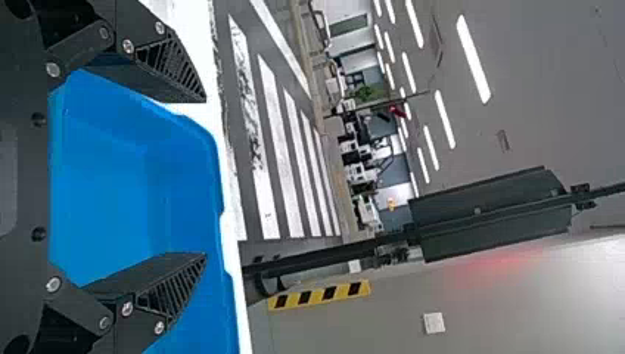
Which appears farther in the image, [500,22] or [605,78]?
[500,22]

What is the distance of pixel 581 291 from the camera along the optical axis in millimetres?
2017

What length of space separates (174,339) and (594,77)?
3.150 meters

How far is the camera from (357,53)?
903.8 centimetres

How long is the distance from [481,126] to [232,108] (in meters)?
3.790

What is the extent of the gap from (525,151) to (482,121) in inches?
46.01

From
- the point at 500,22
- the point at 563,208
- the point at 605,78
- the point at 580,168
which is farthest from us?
the point at 500,22

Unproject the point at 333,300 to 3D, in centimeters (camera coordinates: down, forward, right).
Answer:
(91.9, 235.7, 12.0)

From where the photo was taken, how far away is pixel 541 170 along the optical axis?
1.609 meters

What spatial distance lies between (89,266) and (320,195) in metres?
5.260

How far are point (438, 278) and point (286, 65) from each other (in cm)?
438.5

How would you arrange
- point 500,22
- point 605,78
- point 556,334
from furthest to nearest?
point 500,22
point 605,78
point 556,334

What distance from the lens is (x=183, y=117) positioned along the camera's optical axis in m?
0.416

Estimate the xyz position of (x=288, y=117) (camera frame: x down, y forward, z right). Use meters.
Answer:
(-0.855, 4.697, -0.430)

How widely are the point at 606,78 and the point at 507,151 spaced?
6.208 feet

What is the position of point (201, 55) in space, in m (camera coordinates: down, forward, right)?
(-0.255, 0.675, -0.246)

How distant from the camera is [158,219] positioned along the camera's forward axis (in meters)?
0.430

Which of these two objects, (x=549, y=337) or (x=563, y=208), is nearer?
(x=563, y=208)

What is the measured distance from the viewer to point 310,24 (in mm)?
8001

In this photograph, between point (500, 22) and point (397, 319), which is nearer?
point (397, 319)

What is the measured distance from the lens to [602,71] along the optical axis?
7.568 feet

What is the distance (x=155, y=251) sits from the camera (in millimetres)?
409

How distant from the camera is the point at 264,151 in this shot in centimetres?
329.3
